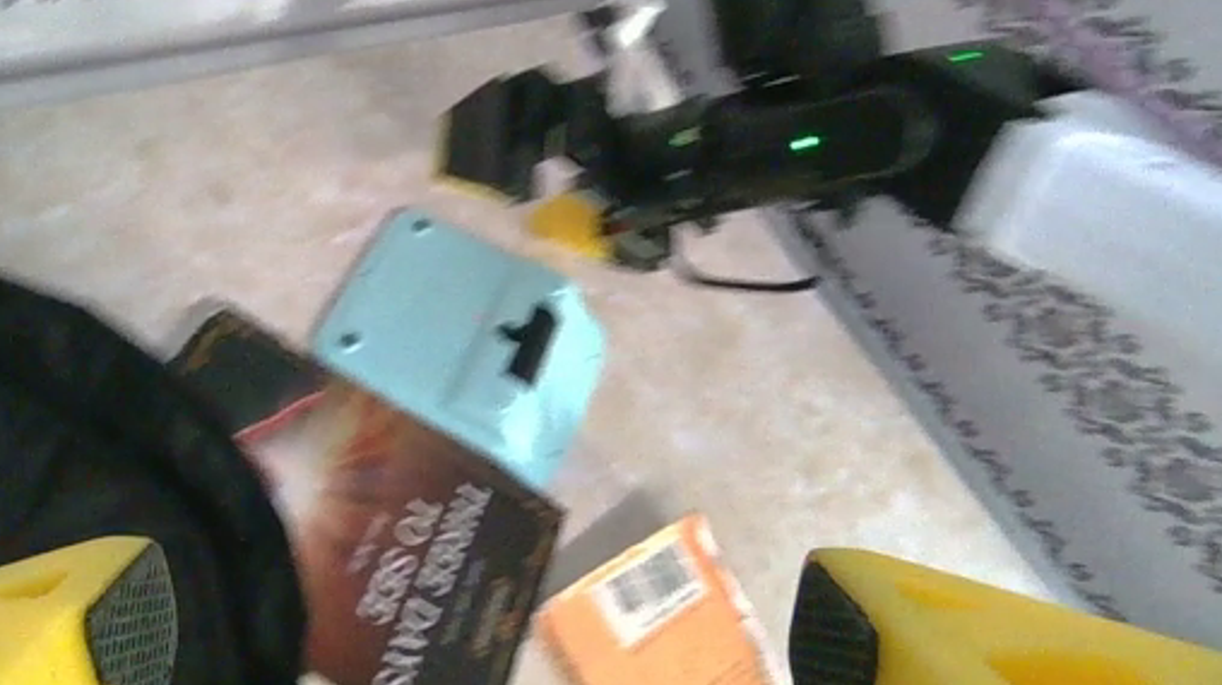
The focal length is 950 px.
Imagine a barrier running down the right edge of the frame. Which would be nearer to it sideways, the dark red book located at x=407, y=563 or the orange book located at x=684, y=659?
The orange book.
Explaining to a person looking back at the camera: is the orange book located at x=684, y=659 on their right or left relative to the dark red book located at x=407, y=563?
Left.
